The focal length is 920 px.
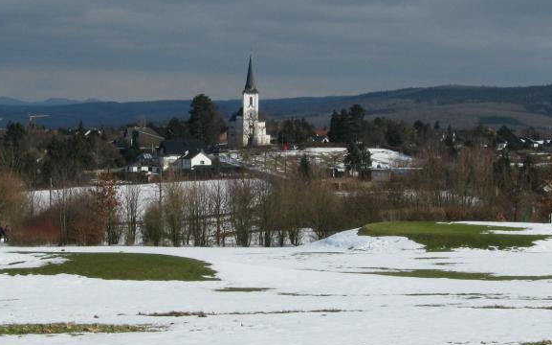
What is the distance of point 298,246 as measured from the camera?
63413 mm

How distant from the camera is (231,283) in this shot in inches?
1524

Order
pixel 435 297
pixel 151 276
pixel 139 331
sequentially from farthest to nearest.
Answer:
pixel 151 276, pixel 435 297, pixel 139 331

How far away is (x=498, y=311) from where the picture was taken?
25.9m

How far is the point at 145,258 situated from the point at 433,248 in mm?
18827

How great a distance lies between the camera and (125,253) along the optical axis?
49.2 m

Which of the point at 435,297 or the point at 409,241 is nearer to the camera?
the point at 435,297

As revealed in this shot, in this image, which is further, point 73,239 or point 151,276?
point 73,239

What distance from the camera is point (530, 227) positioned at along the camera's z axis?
63.0m

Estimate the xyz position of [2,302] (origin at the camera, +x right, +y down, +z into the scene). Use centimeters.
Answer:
(-938, 444, 3158)

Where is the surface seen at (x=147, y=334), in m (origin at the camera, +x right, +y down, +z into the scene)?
(-2.97, 3.75, 21.44)

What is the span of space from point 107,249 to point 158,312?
27.5 meters

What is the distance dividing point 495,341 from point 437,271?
2411 cm

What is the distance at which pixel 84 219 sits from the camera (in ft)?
254

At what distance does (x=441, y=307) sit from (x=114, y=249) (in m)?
30.3

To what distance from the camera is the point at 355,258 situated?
5211 cm

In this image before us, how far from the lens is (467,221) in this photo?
70064mm

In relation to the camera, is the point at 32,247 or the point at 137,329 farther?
the point at 32,247

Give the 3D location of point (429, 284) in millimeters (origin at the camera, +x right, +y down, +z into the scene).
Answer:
(6105, 4438, 37137)

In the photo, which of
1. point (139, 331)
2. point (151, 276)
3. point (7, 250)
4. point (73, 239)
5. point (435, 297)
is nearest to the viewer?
point (139, 331)

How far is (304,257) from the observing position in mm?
54271

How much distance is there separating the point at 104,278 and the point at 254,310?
567 inches

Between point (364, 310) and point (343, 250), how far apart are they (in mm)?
31438
